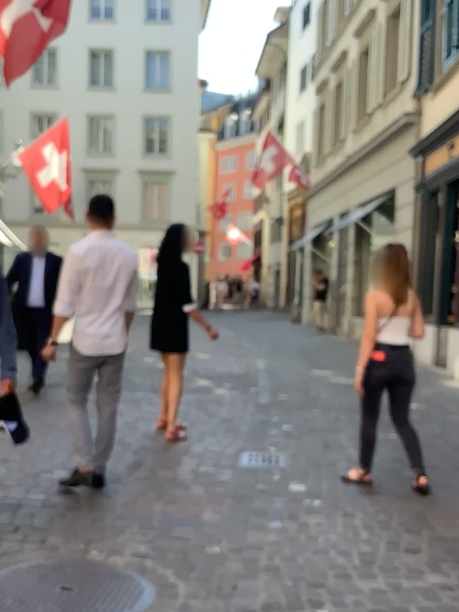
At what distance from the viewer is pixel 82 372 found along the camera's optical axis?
15.5ft

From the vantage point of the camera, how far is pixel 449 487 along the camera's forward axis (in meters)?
4.96

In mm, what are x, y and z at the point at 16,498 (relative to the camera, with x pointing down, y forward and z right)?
(1093, 4401, -1213)

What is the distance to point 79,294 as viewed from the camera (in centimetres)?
471

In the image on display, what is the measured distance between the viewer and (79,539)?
3.82 meters

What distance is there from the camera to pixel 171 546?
379 centimetres

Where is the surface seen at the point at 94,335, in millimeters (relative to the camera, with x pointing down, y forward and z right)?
(177, 4690, -806)

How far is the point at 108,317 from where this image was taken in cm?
469

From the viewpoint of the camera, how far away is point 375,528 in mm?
4155

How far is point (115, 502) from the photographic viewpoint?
449cm

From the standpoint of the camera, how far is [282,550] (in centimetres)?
379
